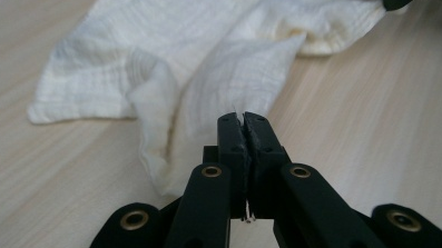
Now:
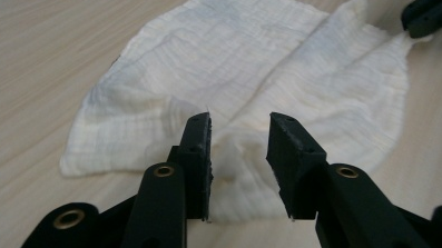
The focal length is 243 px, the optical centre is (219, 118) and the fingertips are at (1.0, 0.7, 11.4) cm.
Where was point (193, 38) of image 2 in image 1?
[161, 0]
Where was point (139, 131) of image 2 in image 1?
[107, 82]
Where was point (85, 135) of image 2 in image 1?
[53, 85]
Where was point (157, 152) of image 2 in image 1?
[124, 101]
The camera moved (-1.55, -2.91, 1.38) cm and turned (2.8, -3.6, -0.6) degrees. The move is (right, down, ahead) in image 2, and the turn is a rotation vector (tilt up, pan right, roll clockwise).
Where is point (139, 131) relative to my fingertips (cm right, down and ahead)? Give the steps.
Same point in image 1: (107, 82)
Lens distortion: small
With the camera's turn undone = (107, 82) rotated by (-2.8, 3.6, 0.6) degrees = (126, 94)
Disparity in y = 94 - 131 = -37 px
Pixels from centre = 94 - 118 = -24 px
Depth = (focal length * move down - pixels from centre * move ahead) / disparity = (243 * (-2.91) - (-24) * 1.38) / (-37) = (-707.13 - (-33.12)) / (-37) = -674.01 / (-37) = 18.2 cm
Right of the camera = (x - centre x) * depth / focal length = (139 - 219) * 18.2 / 243 = -6.0 cm
Down from the camera = (y - centre y) * depth / focal length = (131 - 118) * 18.2 / 243 = 1.0 cm
From the fingertips = (right, down, depth) - fingertips = (-6.0, 1.0, 18.2) - (1.0, 0.7, 11.4) = (-7.0, 0.3, 6.8) cm
Is that point where the fingertips would close? no
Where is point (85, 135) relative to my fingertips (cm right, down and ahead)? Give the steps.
Same point in image 1: (53, 85)
Lens distortion: small
With the camera's turn undone = (53, 85) rotated by (-2.8, 3.6, 0.6) degrees = (76, 97)
Disparity in y = 97 - 135 = -38 px
Pixels from centre = 97 - 118 = -21 px
Depth = (focal length * move down - pixels from centre * move ahead) / disparity = (243 * (-2.91) - (-21) * 1.38) / (-38) = (-707.13 - (-28.98)) / (-38) = -678.15 / (-38) = 17.8 cm
Right of the camera = (x - centre x) * depth / focal length = (85 - 219) * 17.8 / 243 = -9.8 cm
Down from the camera = (y - centre y) * depth / focal length = (135 - 118) * 17.8 / 243 = 1.2 cm
From the fingertips = (right, down, depth) - fingertips = (-9.8, 1.2, 17.8) - (1.0, 0.7, 11.4) = (-10.8, 0.5, 6.4) cm
Is that point where the fingertips would close? no
